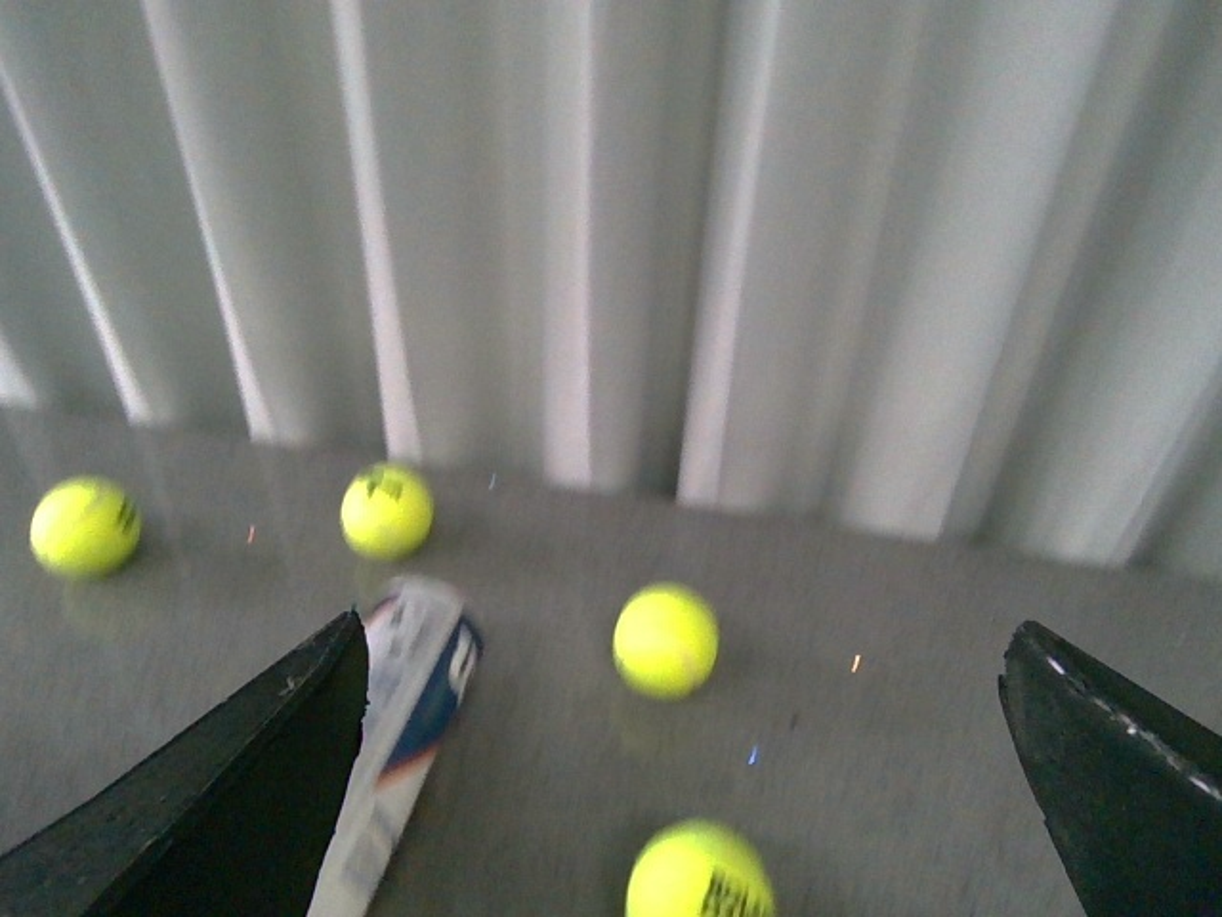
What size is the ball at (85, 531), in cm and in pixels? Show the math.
Physical size ~ 7.5 cm
Opposite edges: (85, 476), (85, 577)
Size in the image = 577 - 476 = 101 px
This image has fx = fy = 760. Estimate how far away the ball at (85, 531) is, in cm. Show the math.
Depth = focal length * physical size / size in the image = 760 * 7.5 / 101 = 56.4 cm
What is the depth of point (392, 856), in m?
0.401
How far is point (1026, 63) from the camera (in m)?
0.464
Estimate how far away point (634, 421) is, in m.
0.667
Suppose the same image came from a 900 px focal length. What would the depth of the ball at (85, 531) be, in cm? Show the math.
Depth = focal length * physical size / size in the image = 900 * 7.5 / 101 = 66.8 cm
